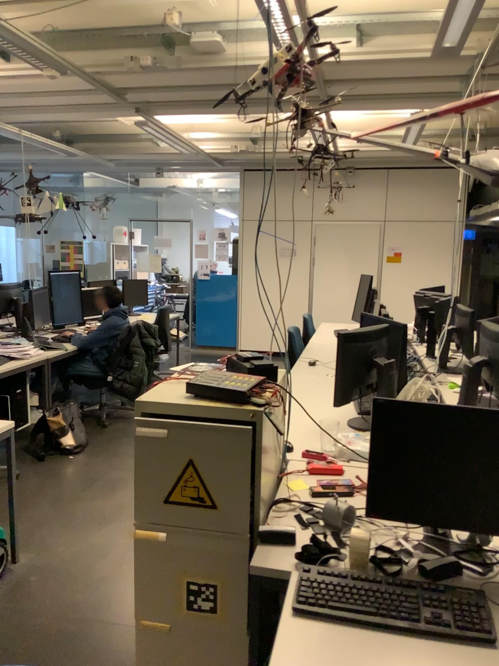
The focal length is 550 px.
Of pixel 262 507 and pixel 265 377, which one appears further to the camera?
pixel 265 377

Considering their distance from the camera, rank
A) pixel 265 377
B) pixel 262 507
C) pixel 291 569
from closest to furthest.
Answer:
pixel 291 569, pixel 262 507, pixel 265 377

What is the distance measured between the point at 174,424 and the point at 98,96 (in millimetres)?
3678

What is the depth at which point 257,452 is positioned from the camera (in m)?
1.71

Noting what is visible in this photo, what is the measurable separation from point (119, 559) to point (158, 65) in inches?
128

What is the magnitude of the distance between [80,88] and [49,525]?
3180 mm

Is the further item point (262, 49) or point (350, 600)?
point (262, 49)

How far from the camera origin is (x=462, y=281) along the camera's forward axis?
148 inches

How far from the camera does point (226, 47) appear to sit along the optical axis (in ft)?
12.2

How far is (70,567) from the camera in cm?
272

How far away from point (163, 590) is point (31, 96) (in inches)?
160

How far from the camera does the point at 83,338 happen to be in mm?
4867

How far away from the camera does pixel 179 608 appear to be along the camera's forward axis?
1738mm

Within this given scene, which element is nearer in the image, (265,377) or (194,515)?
(194,515)

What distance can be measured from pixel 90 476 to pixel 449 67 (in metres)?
3.65

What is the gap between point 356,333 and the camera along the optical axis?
8.79 feet

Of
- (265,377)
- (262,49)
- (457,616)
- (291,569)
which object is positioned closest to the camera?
(457,616)

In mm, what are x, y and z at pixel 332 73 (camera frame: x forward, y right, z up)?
(3660, 559, 1678)

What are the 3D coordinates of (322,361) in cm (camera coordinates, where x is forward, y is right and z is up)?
(258, 35, -17)

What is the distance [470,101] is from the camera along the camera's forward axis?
5.99 ft

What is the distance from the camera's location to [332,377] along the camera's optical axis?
2.60m

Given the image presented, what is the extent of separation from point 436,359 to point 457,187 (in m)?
1.32

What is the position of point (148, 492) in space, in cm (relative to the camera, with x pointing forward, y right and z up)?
(169, -31, -51)
